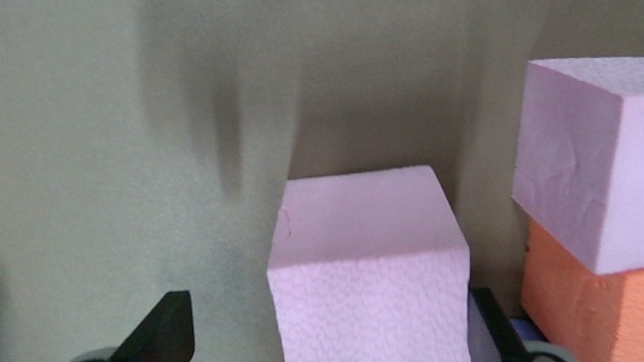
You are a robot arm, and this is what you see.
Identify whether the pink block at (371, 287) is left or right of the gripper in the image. Looks like right.
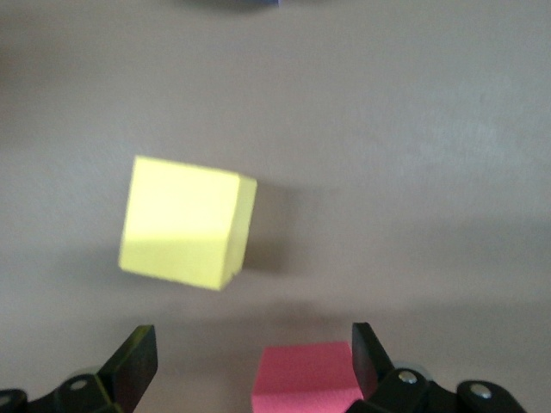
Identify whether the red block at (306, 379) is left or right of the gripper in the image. Looks like right.
